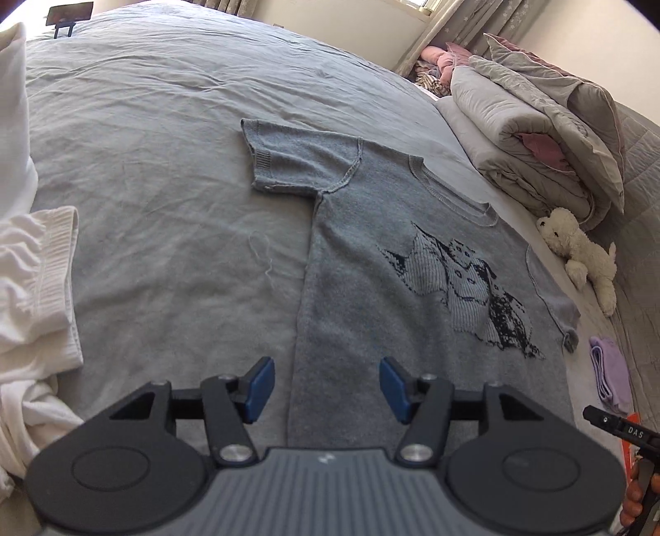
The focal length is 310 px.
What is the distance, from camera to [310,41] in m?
1.000

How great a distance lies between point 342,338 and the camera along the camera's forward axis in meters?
0.227

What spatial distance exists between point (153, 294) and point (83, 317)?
54 millimetres

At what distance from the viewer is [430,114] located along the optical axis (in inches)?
34.54

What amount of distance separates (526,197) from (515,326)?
1.839 ft

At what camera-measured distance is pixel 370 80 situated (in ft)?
2.757

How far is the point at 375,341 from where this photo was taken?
0.239 m

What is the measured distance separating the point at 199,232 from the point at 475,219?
1.428ft

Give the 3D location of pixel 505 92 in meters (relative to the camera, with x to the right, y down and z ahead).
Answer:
(0.553, -0.607, 0.683)

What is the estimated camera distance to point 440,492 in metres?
0.048

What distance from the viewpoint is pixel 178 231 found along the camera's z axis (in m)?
0.223

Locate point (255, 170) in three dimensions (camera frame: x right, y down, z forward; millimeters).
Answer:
(-72, -123, 295)

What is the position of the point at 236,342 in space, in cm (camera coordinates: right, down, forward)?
(-5.9, 3.5, 19.4)

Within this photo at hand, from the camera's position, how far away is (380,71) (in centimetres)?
106.7

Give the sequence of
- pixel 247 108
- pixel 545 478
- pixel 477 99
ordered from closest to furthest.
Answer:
pixel 545 478
pixel 247 108
pixel 477 99

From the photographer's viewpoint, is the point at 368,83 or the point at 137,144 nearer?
the point at 137,144

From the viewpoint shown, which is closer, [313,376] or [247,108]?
[313,376]

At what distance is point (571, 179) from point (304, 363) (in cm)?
92.7

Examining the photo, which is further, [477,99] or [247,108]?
[477,99]

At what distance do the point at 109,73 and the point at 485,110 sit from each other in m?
0.908

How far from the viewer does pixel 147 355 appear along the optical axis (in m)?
0.163

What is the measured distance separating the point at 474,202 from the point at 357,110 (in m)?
0.306

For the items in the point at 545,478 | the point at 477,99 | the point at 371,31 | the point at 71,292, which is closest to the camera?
the point at 545,478
